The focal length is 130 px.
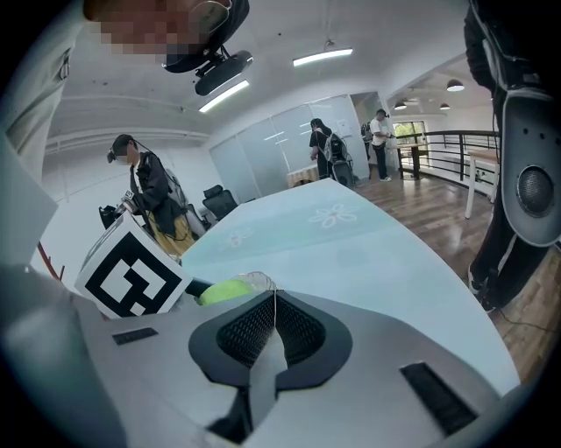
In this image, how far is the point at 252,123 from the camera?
9.462 feet

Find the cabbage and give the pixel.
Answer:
(223, 290)

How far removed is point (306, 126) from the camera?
9.153ft

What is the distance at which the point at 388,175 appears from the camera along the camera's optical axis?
253.0 centimetres

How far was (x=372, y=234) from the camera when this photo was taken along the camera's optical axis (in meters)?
0.245

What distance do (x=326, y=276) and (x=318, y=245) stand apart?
0.089 meters

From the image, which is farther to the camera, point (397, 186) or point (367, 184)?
point (367, 184)

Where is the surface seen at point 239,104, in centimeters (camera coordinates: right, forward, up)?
(-103.3, 263.5, 311.6)

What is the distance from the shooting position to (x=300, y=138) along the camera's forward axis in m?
2.951

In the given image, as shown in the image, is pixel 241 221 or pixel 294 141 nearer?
pixel 241 221

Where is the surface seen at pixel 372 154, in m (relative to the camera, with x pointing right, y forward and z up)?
(2.876, 3.314, 2.192)

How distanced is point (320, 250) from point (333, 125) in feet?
12.109

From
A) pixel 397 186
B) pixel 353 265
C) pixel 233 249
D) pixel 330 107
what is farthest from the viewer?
pixel 330 107

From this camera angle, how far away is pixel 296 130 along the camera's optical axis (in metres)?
2.869

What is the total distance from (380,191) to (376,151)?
3.198 ft

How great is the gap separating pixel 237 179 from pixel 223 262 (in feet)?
12.220

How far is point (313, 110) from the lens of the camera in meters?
2.581

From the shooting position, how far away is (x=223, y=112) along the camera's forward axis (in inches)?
108.06
